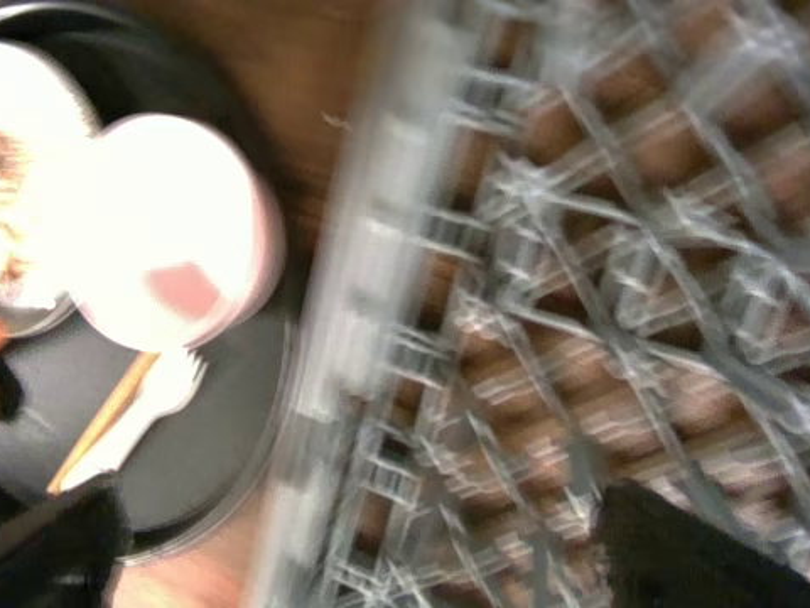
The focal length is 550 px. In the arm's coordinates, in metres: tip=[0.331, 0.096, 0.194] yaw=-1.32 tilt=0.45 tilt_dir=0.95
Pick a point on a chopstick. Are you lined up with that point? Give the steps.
Chopstick: at (120, 397)
Where the gripper would land: (477, 338)
Offset right in the picture ≈ -0.227 m
Offset up in the picture ≈ -0.052 m
Picture right, in the arm's axes = (cos(yaw), sin(yaw)) = (cos(-1.32), sin(-1.32)) = (0.248, -0.969)
Picture up, in the arm's axes = (-sin(yaw), cos(yaw)) = (0.969, 0.248)
Move = offset right × picture right + offset up × picture up = -0.227 × (0.248, -0.969) + (-0.052) × (0.969, 0.248) = (-0.107, 0.207) m
Target = tip + move = (0.331, 0.096) + (-0.107, 0.207) = (0.224, 0.303) m
Distance to move = √((-0.107)² + 0.207²) = 0.233 m
Lined up (within 0.02 m)? 0.233 ≥ 0.02, so no
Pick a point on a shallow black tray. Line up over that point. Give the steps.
Shallow black tray: at (194, 465)
Where the gripper would land: (477, 338)
Offset right in the picture ≈ -0.176 m
Offset up in the picture ≈ -0.093 m
Picture right, in the arm's axes = (cos(yaw), sin(yaw)) = (cos(-1.32), sin(-1.32)) = (0.248, -0.969)
Picture up, in the arm's axes = (-sin(yaw), cos(yaw)) = (0.969, 0.248)
Move = offset right × picture right + offset up × picture up = -0.176 × (0.248, -0.969) + (-0.093) × (0.969, 0.248) = (-0.134, 0.147) m
Target = tip + move = (0.331, 0.096) + (-0.134, 0.147) = (0.197, 0.243) m
Distance to move = √((-0.134)² + 0.147²) = 0.199 m
Lined up already (within 0.02 m)? 0.199 ≥ 0.02, so no
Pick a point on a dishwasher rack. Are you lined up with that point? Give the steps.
Dishwasher rack: at (608, 304)
Where the gripper would land: (477, 338)
Offset right in the picture ≈ 0.060 m
Offset up in the picture ≈ 0.021 m
Picture right, in the arm's axes = (cos(yaw), sin(yaw)) = (cos(-1.32), sin(-1.32)) = (0.248, -0.969)
Picture up, in the arm's axes = (-sin(yaw), cos(yaw)) = (0.969, 0.248)
Move = offset right × picture right + offset up × picture up = 0.060 × (0.248, -0.969) + 0.021 × (0.969, 0.248) = (0.035, -0.053) m
Target = tip + move = (0.331, 0.096) + (0.035, -0.053) = (0.366, 0.043) m
Distance to move = √(0.035² + (-0.053)²) = 0.064 m
Lined up (within 0.02 m)? 0.064 ≥ 0.02, so no
